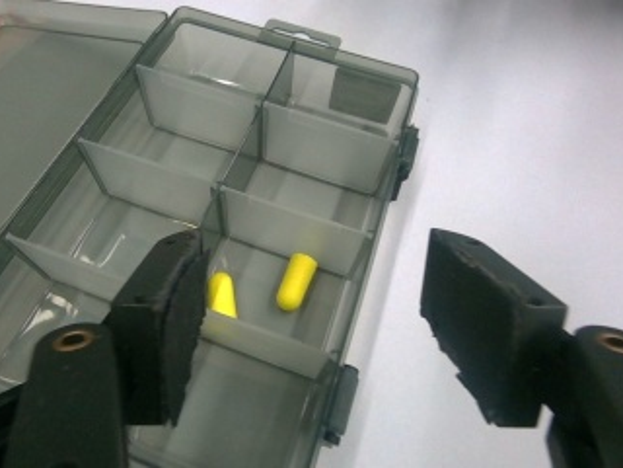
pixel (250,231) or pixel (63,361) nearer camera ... pixel (63,361)
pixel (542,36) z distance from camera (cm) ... 30.6
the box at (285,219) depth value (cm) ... 17.0
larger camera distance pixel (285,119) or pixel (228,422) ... pixel (285,119)
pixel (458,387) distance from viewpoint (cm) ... 18.4
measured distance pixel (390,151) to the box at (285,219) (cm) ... 5.8
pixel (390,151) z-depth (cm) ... 19.0
